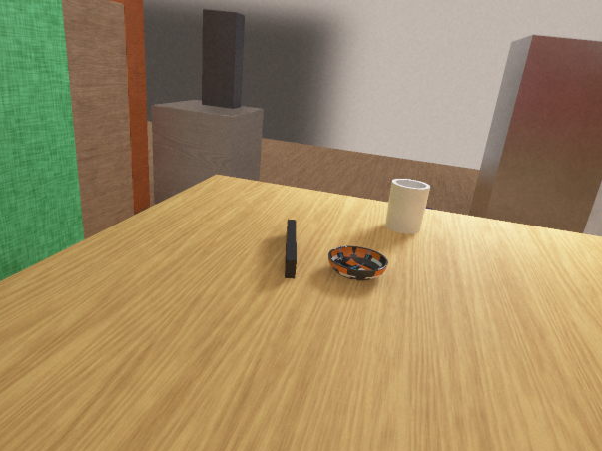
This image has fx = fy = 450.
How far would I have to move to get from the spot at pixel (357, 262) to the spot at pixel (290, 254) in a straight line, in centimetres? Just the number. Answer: 8.6
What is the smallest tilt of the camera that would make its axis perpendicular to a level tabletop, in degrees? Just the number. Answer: 70
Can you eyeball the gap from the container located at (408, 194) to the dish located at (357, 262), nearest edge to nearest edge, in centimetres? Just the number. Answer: 12.4
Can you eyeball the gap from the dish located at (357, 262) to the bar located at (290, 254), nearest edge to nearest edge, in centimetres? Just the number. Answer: 3.4
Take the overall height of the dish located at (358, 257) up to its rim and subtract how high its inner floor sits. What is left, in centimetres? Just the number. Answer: 1.5
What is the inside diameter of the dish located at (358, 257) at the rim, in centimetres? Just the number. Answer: 6.0
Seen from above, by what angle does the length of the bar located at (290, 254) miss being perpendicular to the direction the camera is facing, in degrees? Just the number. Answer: 89
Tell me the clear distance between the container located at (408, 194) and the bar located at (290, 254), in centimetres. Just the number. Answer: 14.2
